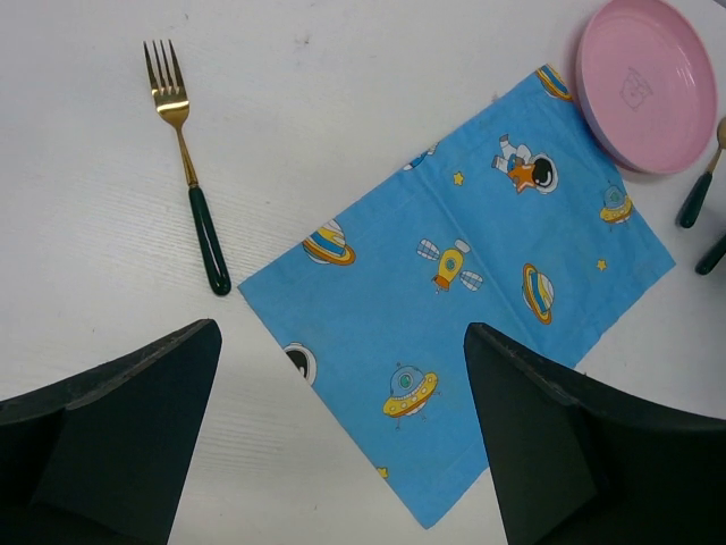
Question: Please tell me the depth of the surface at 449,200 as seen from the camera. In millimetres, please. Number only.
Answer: 405

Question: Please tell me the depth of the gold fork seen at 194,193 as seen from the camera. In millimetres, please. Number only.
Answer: 331

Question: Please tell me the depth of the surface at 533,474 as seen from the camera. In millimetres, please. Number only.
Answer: 94

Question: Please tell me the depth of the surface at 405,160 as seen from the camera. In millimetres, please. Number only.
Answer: 396

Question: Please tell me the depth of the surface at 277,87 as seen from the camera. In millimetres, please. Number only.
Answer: 364

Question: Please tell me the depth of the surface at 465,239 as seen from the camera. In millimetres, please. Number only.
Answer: 406

